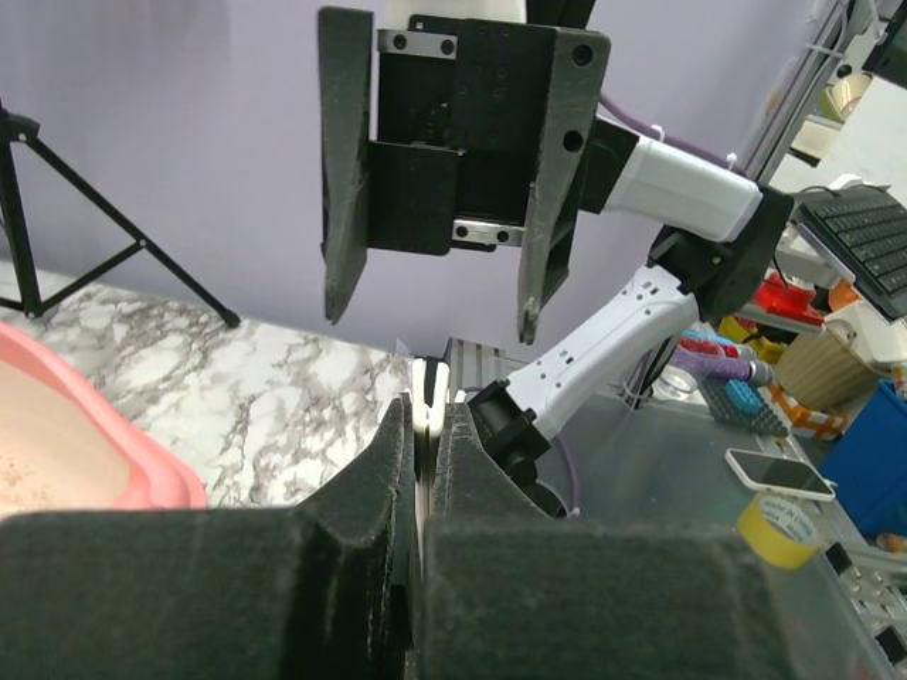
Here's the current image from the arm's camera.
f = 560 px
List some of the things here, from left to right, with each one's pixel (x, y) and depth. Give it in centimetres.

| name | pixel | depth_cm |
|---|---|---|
| black tripod | [17, 251] | 61.0 |
| pink plastic basin | [63, 446] | 53.7 |
| white smartphone | [757, 471] | 78.5 |
| yellow tape roll | [777, 527] | 65.1 |
| black keyboard | [865, 227] | 58.8 |
| blue plastic bin | [868, 465] | 198.5 |

